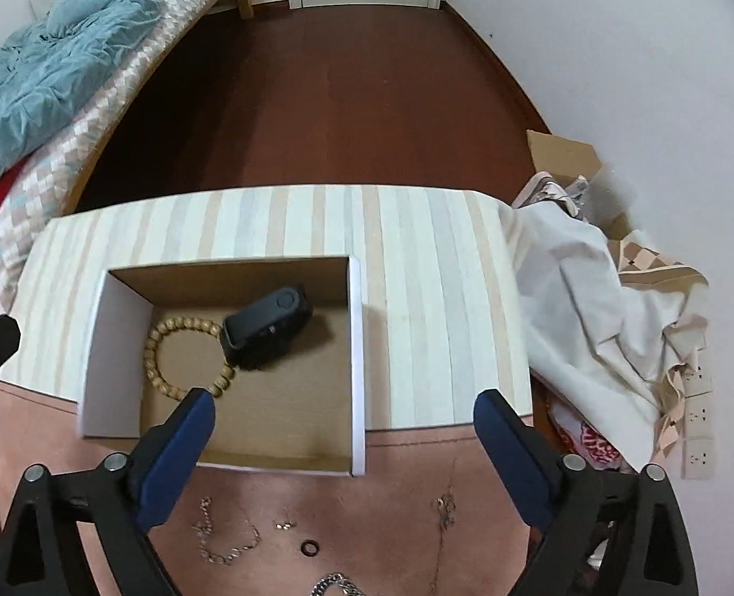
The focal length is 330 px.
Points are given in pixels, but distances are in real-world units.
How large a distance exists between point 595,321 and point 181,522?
2.102 feet

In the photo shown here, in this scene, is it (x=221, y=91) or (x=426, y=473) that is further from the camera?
(x=221, y=91)

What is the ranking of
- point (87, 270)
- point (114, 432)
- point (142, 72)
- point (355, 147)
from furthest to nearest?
point (355, 147) → point (142, 72) → point (87, 270) → point (114, 432)

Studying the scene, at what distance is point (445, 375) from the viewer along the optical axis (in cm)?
23.5

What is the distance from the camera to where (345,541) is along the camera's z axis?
18.6cm

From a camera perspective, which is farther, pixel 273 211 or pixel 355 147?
pixel 355 147

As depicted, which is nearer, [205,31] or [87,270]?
[87,270]

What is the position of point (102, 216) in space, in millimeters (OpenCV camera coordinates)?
(-299, -95, 280)

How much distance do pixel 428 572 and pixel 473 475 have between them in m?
0.08

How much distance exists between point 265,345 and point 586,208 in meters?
0.81

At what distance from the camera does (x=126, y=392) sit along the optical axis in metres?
0.19

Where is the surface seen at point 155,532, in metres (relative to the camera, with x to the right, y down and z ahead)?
(-0.165, 0.189, 0.173)

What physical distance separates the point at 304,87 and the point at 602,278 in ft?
3.72

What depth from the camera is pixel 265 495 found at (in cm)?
19.6

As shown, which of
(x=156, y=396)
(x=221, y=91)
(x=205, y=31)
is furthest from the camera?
(x=205, y=31)

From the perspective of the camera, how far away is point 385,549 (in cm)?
18.5

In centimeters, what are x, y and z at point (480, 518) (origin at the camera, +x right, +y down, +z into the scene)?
(8.7, 16.1, 19.5)

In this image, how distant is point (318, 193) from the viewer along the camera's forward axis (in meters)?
0.29

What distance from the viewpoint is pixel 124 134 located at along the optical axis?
945 millimetres

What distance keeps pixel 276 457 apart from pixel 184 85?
1542mm

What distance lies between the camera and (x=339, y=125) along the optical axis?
953 millimetres

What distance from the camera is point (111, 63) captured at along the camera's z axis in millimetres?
406

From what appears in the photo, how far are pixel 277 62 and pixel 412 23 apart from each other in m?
0.85
